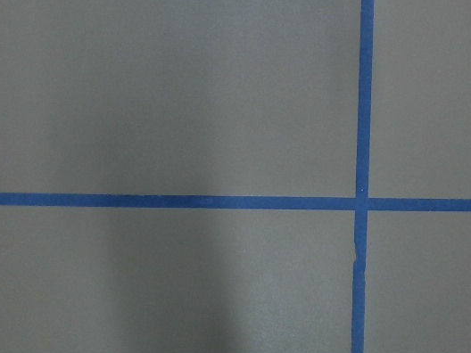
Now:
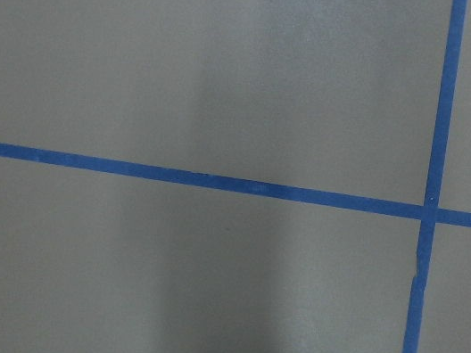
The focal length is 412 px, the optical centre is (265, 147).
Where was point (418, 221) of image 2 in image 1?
[353, 212]
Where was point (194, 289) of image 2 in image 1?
[158, 302]
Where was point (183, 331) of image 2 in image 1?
[152, 341]
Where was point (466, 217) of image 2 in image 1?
[393, 202]
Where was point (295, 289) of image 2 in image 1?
[250, 288]
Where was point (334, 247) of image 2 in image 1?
[280, 245]
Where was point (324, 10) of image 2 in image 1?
[244, 27]
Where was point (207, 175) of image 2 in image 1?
[155, 196]
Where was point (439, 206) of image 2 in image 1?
[369, 196]
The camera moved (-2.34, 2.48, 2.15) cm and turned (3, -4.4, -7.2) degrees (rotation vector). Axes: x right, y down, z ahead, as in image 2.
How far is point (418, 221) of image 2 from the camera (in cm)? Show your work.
Match in image 1: (353, 212)
Lens distortion: small
With the camera's turn undone = (353, 212) rotated by (-3, 4.4, 7.2) degrees = (377, 249)
Shift in x = 377 − 418 = -41 px
Pixels from centre = 377 − 265 = 112 px
Depth = (focal length × move right − pixels from centre × move ahead) / shift = (412 × (-2.34) − 112 × 2.15) / (-41) = (-964.08 − 240.8) / (-41) = -1204.88 / (-41) = 29.4 cm
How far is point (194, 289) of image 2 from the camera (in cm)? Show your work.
Match in image 1: (158, 302)
Lens distortion: small
With the camera's turn undone = (158, 302) rotated by (-3, 4.4, 7.2) degrees = (169, 311)
Shift in x = 169 − 194 = -25 px
Pixels from centre = 169 − 265 = -96 px
Depth = (focal length × move right − pixels from centre × move ahead) / shift = (412 × (-2.34) − (-96) × 2.15) / (-25) = (-964.08 − (-206.4)) / (-25) = -757.68 / (-25) = 30.3 cm
